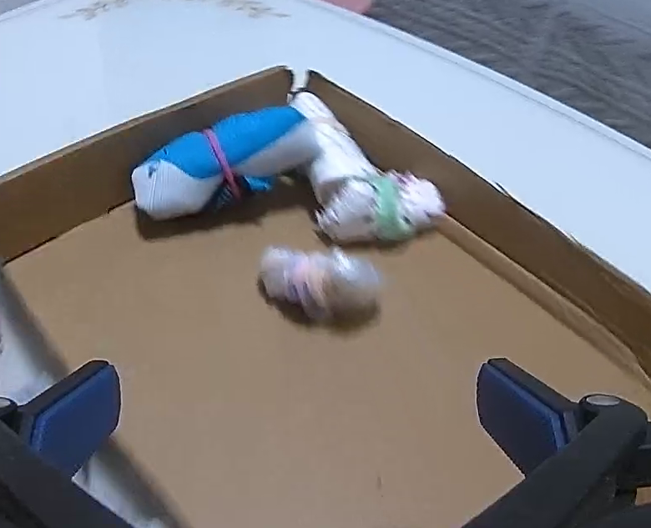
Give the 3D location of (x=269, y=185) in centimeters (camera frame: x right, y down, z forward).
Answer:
(-3.2, -4.6, 36.0)

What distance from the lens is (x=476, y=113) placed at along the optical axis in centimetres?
47.9

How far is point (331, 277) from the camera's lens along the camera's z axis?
295 mm

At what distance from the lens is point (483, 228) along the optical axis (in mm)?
347

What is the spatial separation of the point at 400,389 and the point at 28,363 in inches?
7.09

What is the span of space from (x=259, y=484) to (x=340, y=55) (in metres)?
0.393

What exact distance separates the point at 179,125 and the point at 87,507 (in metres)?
0.326

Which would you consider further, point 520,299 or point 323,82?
point 323,82

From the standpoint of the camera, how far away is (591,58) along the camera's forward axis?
1035mm

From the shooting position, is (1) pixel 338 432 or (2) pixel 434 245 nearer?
(1) pixel 338 432

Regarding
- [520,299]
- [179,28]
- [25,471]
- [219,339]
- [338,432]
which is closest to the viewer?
[25,471]

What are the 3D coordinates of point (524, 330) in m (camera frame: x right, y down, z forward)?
(0.107, 0.037, 0.321)

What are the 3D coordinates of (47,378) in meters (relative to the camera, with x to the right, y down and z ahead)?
(-0.132, 0.056, 0.272)

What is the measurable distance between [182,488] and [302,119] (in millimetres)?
208

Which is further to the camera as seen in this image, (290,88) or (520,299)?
(290,88)

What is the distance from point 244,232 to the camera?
1.162ft

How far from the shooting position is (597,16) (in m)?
0.998

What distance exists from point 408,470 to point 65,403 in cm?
19.0

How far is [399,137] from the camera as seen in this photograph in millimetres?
364

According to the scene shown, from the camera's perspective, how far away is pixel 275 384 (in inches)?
11.24

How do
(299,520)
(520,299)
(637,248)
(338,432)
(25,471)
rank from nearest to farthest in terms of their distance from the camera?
(25,471)
(299,520)
(338,432)
(520,299)
(637,248)

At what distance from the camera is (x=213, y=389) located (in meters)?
0.280

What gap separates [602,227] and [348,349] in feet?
0.691
